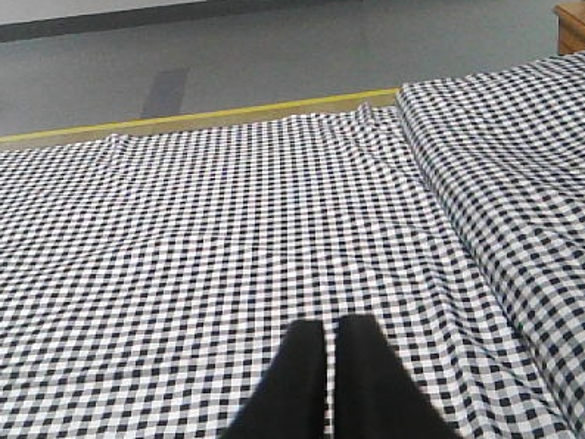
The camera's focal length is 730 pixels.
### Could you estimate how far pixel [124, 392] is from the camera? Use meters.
0.805 m

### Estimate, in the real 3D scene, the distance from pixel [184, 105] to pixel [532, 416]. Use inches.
108.3 in

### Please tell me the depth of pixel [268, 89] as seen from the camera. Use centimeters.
329.9 cm

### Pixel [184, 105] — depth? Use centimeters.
326.0 cm

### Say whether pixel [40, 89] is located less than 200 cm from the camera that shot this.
No

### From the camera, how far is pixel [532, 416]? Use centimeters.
69.3 cm

